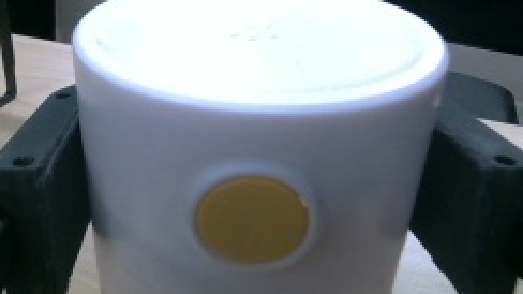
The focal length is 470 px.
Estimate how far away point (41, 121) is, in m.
0.08
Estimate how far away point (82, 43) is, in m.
0.07
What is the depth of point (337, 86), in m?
0.06
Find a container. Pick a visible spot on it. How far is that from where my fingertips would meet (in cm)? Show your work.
Where the fingertips would meet: pixel (236, 108), depth: about 11.2 cm
Container: pixel (258, 170), depth: about 5.9 cm
Ahead = object depth - fingertip depth = 5.9 - 11.2 = -5.3 cm
Right of the fingertips: about -0.1 cm
Down from the fingertips: about 0.5 cm
Total distance = sqrt(ahead^2 + right^2 + down^2) = sqrt((-5.3)^2 + (-0.1)^2 + 0.5^2) = 5.3 cm
